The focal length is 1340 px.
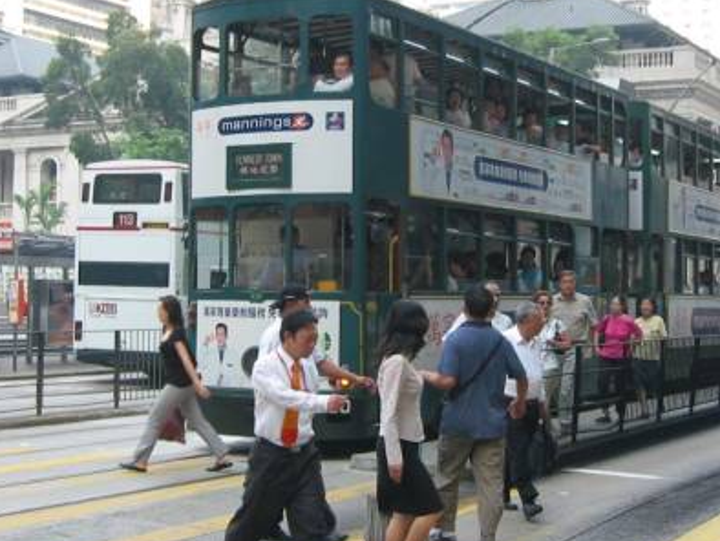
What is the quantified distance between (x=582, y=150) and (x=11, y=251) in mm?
16292

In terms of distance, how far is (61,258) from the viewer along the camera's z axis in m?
32.5

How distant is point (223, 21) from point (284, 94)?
3.76ft

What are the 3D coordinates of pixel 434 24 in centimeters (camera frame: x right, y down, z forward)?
(80, -265, 1441)

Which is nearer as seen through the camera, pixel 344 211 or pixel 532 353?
pixel 532 353

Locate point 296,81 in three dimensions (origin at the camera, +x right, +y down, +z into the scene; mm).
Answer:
(-638, -1913, 13521)

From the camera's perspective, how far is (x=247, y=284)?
1372 cm

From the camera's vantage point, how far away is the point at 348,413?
13.4m

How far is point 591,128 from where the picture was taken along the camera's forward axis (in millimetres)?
18339

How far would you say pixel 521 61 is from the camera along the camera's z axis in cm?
1628

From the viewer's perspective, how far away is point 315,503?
7.36 m

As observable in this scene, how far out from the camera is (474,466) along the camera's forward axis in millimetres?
8532

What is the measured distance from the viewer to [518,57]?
637 inches

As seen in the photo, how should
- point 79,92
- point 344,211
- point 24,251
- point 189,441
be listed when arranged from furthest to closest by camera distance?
point 79,92, point 24,251, point 189,441, point 344,211

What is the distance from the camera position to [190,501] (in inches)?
433

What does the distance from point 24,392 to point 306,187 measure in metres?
9.55

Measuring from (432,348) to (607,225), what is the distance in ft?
17.4

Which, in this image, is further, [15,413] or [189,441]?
[15,413]

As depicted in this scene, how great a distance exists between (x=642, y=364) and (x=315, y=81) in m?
5.11

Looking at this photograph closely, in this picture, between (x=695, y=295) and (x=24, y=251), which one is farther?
(x=24, y=251)

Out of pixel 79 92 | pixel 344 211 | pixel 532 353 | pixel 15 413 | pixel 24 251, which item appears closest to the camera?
pixel 532 353

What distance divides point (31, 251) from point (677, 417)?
19336 mm

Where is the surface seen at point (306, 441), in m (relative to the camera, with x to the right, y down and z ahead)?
(-0.30, 0.95, 7.52)
